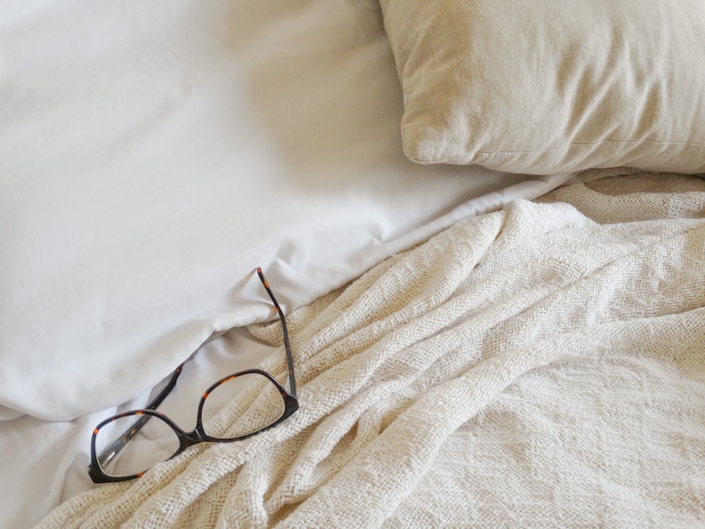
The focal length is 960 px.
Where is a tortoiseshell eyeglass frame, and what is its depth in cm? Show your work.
Position in the image: (198, 430)
Edges: (88, 468), (291, 356)
Apparent size = √((291 − 88)² + (468 − 356)²) = 232 px
Actual size ≈ 14.2 cm
Depth = focal length × actual size / apparent size = 960 × 14.2 / 232 = 58.8 cm
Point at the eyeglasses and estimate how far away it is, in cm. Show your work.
Position in the image: (168, 439)
Edges: (88, 467), (293, 372)
Apparent size = √((293 − 88)² + (467 − 372)²) = 226 px
Actual size ≈ 14.0 cm
Depth = focal length × actual size / apparent size = 960 × 14.0 / 226 = 59.5 cm
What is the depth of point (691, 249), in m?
0.67
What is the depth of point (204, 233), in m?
0.62
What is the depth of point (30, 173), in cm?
60.6
